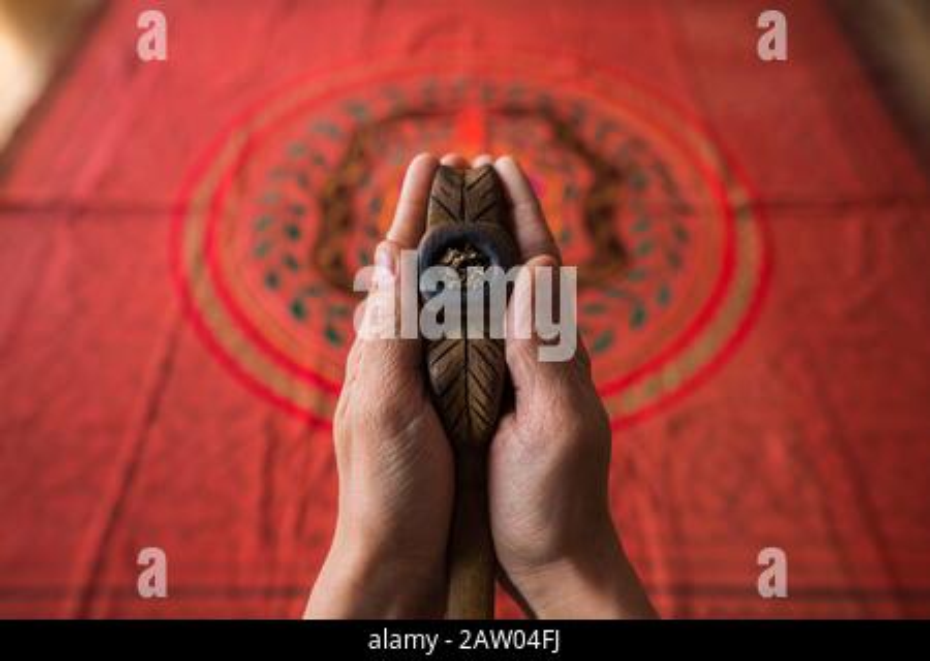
Hey, how wide's the wooden pipe? Roughly is fine.
Answer:
4 cm
